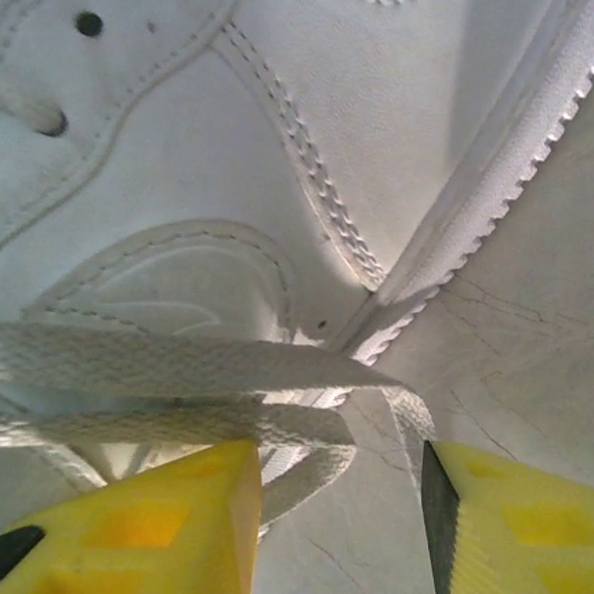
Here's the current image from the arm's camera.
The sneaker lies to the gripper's left.
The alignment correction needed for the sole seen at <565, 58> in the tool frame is 0.039m to the right and 0.063m up.
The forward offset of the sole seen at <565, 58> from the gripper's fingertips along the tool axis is 0.034m.
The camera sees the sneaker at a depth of 0.079m.
